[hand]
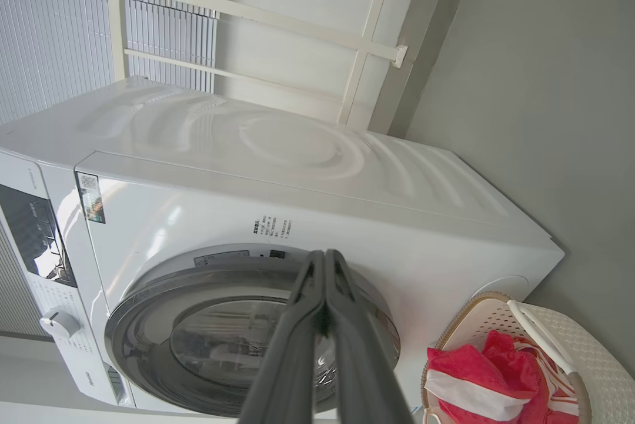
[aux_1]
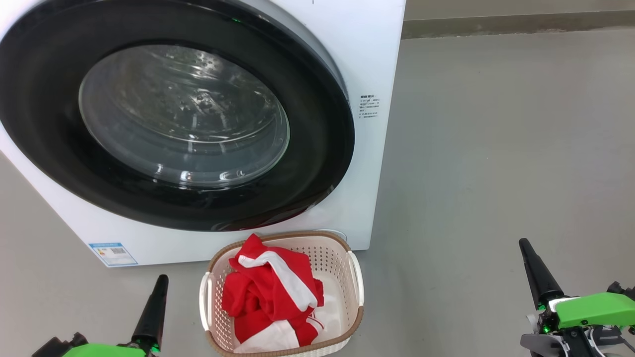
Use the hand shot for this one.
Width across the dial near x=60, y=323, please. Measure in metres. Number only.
0.055
